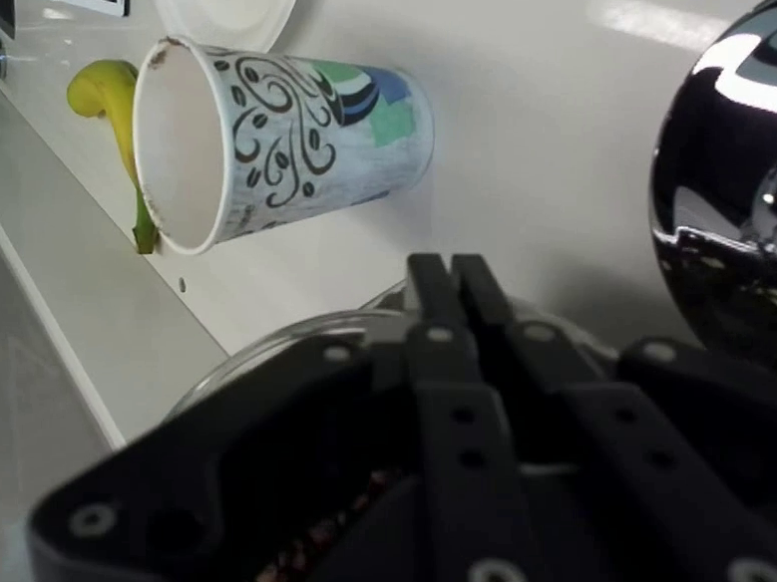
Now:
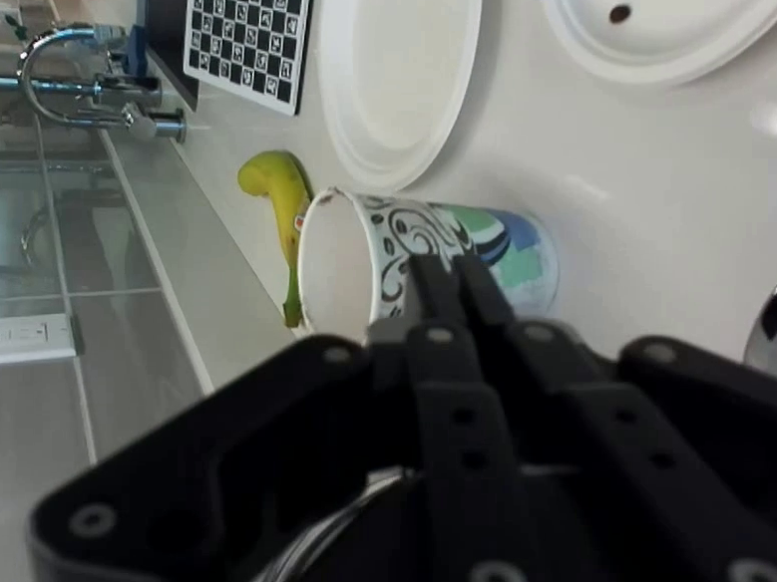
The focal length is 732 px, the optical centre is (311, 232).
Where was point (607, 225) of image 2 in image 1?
[484, 63]
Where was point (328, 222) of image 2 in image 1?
[163, 89]
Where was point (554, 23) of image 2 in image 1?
out of view
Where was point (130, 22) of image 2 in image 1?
out of view
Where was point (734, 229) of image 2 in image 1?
[626, 34]
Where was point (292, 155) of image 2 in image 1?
[127, 63]
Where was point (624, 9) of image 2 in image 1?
out of view
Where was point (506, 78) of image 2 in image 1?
out of view
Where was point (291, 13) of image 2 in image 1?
out of view
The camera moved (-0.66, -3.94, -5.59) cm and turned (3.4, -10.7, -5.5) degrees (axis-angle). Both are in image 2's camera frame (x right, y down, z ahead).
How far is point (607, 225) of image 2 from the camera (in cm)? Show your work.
Same point in image 1: (484, 63)
Lens distortion: small
Corrected for the turn = (484, 63) rotated by (-3.4, 10.7, 5.5) degrees = (648, 124)
Shift in y = 124 - 225 = -101 px
Pixels from centre = 124 - 232 = -108 px
Depth = (focal length × move down - pixels from centre × move ahead) / shift = (732 × (-3.94) - (-108) × (-5.59)) / (-101) = (-2884.08 - 603.72) / (-101) = -3487.8 / (-101) = 34.5 cm
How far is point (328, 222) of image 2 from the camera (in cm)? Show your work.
Same point in image 1: (163, 89)
Lens distortion: small
Corrected for the turn = (163, 89) rotated by (-3.4, 10.7, 5.5) degrees = (314, 129)
Shift in y = 129 - 222 = -93 px
Pixels from centre = 129 - 232 = -103 px
Depth = (focal length × move down - pixels from centre × move ahead) / shift = (732 × (-3.94) - (-103) × (-5.59)) / (-93) = (-2884.08 - 575.77) / (-93) = -3459.85 / (-93) = 37.2 cm
